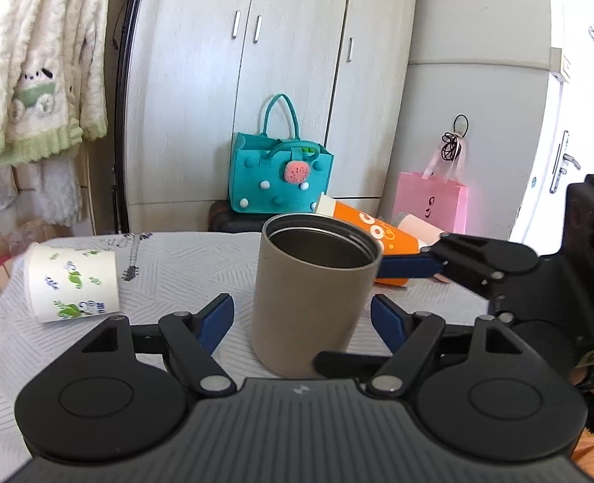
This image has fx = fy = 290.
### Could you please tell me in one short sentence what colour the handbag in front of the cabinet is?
The handbag is teal.

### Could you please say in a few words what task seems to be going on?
Grasping a cup on a table

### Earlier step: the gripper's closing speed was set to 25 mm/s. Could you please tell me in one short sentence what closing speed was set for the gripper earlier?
The closing speed was set to 25 mm/s.

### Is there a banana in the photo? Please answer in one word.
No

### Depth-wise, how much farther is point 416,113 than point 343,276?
91.9 cm.

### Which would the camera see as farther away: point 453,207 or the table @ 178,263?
Point 453,207.

